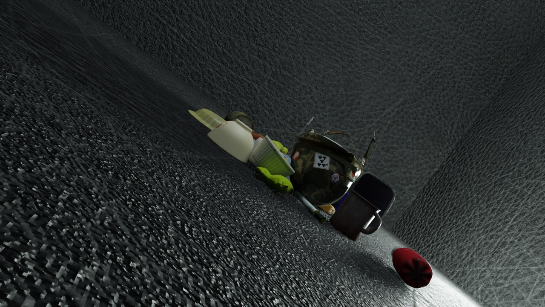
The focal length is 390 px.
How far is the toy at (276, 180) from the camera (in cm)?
86.6
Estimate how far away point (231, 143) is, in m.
0.92
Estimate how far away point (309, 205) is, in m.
0.94
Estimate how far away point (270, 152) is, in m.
1.18
